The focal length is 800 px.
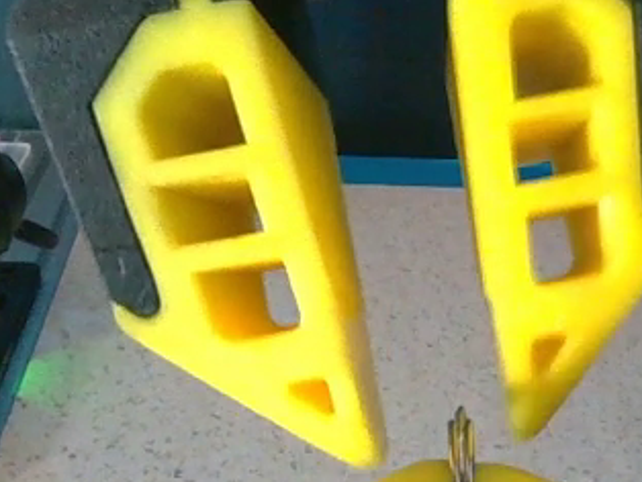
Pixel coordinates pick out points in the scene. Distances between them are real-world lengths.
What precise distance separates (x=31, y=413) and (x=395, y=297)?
23.2 cm

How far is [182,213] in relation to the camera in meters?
0.10

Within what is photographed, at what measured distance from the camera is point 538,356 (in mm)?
100

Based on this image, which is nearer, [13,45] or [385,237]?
[13,45]

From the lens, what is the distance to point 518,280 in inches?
3.72

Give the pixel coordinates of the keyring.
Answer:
(456,448)

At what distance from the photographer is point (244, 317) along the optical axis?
0.11 meters

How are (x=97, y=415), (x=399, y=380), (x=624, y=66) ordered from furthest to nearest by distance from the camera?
(x=399, y=380) → (x=97, y=415) → (x=624, y=66)

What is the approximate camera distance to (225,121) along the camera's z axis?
10.5 cm

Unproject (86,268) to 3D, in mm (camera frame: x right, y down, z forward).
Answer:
(-154, 18, 569)

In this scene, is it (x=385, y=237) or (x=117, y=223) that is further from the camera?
(x=385, y=237)

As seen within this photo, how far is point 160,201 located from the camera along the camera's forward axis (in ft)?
0.32

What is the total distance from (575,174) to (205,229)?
46 millimetres

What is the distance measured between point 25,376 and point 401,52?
418 millimetres

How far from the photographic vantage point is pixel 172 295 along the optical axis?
0.10 metres

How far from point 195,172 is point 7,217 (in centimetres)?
34.2

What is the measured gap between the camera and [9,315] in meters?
0.51

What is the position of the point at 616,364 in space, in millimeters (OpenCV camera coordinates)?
(192, 81, 503)
